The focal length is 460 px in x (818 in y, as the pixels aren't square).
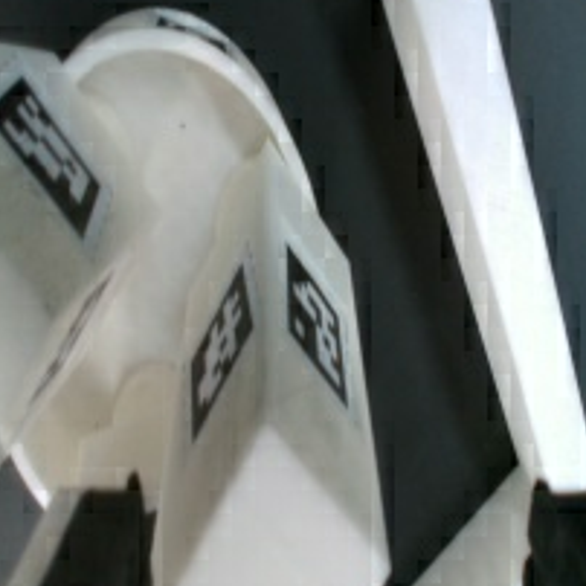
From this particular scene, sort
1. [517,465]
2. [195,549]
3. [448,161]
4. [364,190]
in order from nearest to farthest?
[195,549] → [448,161] → [364,190] → [517,465]

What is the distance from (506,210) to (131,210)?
11.7 centimetres

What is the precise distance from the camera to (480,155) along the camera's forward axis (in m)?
0.144

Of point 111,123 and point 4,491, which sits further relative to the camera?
point 4,491

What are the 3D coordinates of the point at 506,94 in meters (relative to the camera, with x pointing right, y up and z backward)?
(0.067, 0.035, -0.141)

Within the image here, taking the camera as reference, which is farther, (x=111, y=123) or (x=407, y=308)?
(x=407, y=308)

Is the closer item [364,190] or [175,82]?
[175,82]

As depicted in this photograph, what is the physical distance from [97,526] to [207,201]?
0.090 meters

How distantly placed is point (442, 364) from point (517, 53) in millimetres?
77

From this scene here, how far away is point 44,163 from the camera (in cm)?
9.0

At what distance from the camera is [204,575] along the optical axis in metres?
0.086

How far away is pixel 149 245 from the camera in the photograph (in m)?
0.154

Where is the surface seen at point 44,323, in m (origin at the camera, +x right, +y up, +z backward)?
(-0.038, -0.003, -0.071)

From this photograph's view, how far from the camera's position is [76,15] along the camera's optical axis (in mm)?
144

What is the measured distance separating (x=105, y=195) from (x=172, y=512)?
43 millimetres

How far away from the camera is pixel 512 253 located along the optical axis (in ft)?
0.509

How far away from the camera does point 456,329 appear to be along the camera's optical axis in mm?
197

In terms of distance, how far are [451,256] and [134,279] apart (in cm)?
12.3

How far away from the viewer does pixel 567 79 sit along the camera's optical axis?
0.584ft

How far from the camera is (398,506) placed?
21.3cm

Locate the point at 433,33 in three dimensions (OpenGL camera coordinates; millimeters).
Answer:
(41, 43, -133)

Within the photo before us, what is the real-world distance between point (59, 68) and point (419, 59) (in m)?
0.102

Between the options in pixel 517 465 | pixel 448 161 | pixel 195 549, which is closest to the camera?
pixel 195 549
